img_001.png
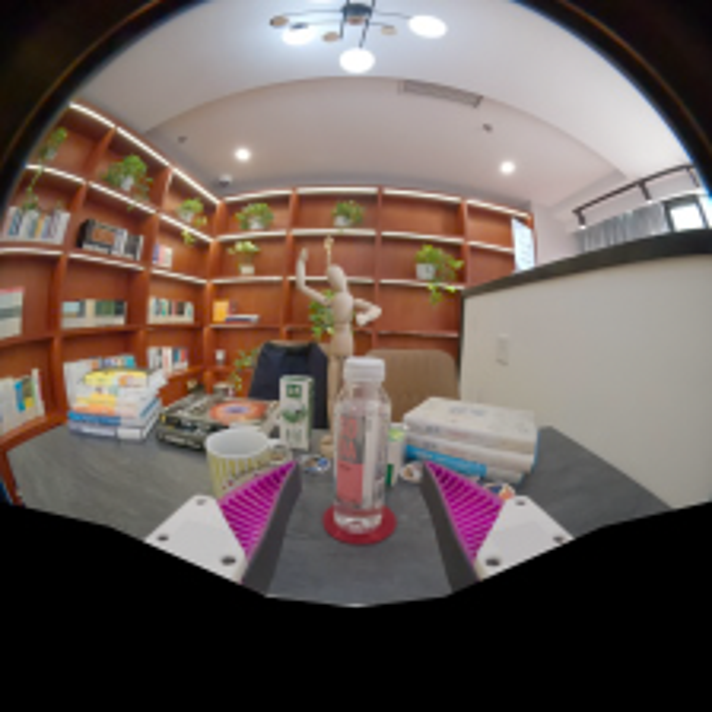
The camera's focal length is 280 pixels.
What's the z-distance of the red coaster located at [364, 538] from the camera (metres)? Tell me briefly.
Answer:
The red coaster located at [364, 538] sits 0.25m from the camera.
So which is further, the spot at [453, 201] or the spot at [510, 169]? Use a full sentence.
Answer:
As for the spot at [453, 201] and the spot at [510, 169], the farther away is the spot at [453, 201].
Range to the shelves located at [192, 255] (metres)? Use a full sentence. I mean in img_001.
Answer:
The distance between the lens and the shelves located at [192, 255] is 2.22m.
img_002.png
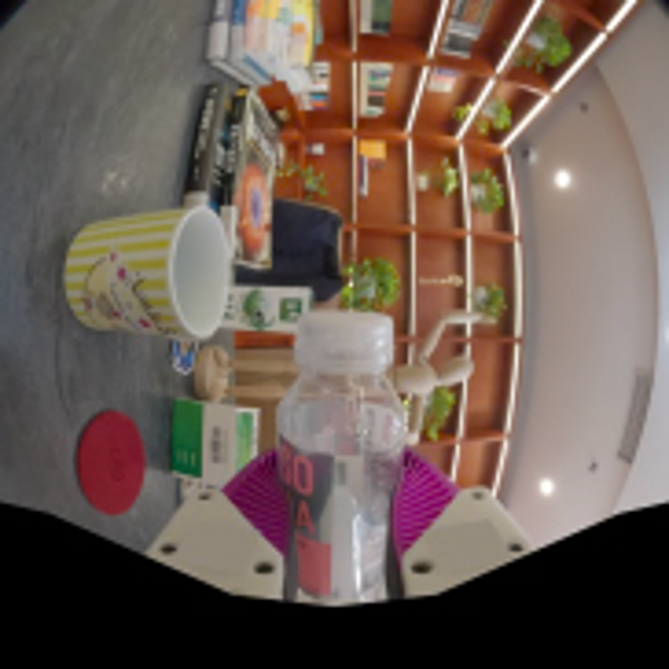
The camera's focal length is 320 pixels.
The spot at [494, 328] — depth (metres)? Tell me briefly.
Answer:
The spot at [494, 328] is at a depth of 2.37m.
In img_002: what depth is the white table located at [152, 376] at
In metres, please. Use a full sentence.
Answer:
Measured from the camera, the white table located at [152, 376] is 0.26m away.
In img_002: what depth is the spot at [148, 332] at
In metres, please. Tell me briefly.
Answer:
The spot at [148, 332] is at a depth of 0.16m.
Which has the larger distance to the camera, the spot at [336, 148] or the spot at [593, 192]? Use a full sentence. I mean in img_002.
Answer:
Comparing the spot at [593, 192] and the spot at [336, 148], the more distant object is the spot at [336, 148].
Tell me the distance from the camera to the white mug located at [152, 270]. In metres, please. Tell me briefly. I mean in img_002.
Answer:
The white mug located at [152, 270] sits 0.13m from the camera.
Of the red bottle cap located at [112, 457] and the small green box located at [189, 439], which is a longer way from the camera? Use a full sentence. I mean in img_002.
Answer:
From the camera's viewpoint, the farther of the red bottle cap located at [112, 457] and the small green box located at [189, 439] is the small green box.
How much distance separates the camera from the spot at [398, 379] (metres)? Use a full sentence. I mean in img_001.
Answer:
The distance from the camera to the spot at [398, 379] is 1.06m.
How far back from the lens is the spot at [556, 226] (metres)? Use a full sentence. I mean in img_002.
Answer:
Judging by eye, the spot at [556, 226] is 1.84m from the camera.
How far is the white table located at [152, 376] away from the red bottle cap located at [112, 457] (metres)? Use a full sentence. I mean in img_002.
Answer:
distance from the white table located at [152, 376] to the red bottle cap located at [112, 457] is roughly 0.09m
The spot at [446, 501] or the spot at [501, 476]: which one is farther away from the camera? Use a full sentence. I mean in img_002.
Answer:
Depth comparison of the spot at [446, 501] and the spot at [501, 476]: the farther is the spot at [501, 476].
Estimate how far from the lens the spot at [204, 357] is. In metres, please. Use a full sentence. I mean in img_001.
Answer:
Relative to the camera, the spot at [204, 357] sits at a depth of 2.43m.
